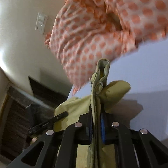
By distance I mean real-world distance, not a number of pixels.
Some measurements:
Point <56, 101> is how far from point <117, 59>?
Approximately 110.0 centimeters.
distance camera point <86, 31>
Approximately 38.4 centimeters.
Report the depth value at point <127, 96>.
Approximately 20.3 centimeters.
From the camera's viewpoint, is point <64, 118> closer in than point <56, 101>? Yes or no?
Yes.
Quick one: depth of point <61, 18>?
Approximately 37.1 centimeters.
